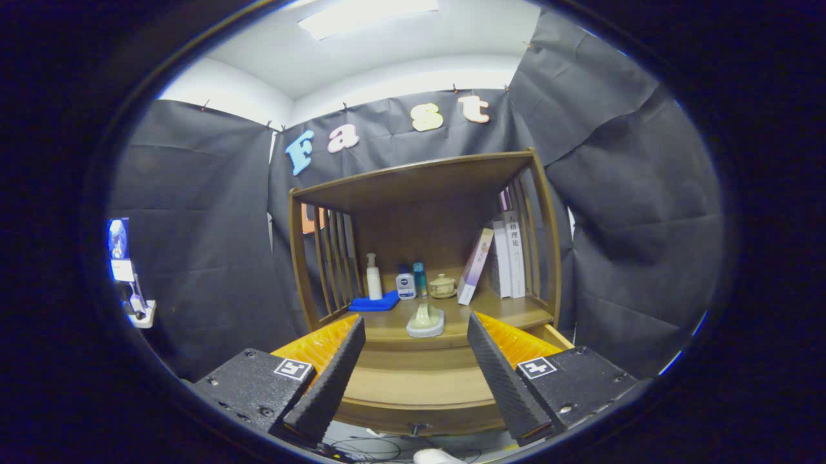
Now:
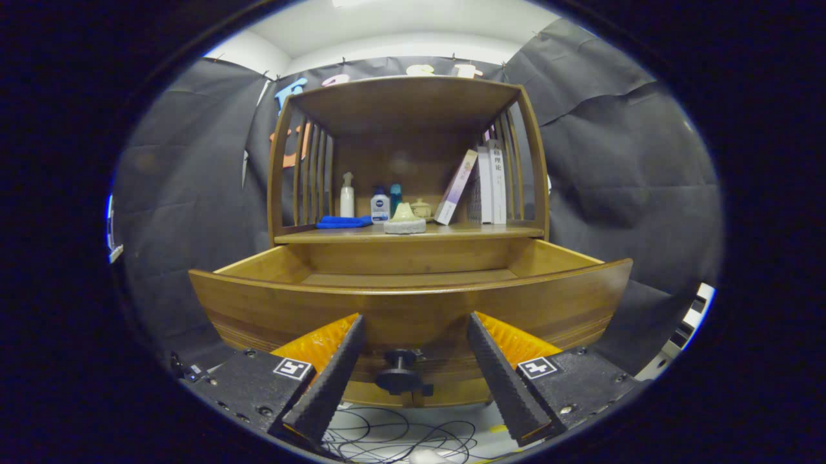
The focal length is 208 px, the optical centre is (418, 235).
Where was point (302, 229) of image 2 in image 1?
[335, 316]
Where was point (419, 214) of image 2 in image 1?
[442, 294]
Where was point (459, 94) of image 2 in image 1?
[469, 170]
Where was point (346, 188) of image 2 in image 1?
[371, 268]
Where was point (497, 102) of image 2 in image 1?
[509, 169]
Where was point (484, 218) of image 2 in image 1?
[503, 293]
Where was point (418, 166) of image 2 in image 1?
[438, 238]
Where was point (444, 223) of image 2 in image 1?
[465, 303]
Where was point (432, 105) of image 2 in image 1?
[440, 183]
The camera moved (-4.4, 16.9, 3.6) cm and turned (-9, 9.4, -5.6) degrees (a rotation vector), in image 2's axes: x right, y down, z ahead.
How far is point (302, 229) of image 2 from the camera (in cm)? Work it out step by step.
Same point in image 1: (335, 316)
Lens distortion: too large to triangulate
Depth ≈ 46.1 cm
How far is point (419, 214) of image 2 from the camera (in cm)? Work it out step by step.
Same point in image 1: (442, 294)
Lens distortion: too large to triangulate
Depth ≈ 61.3 cm
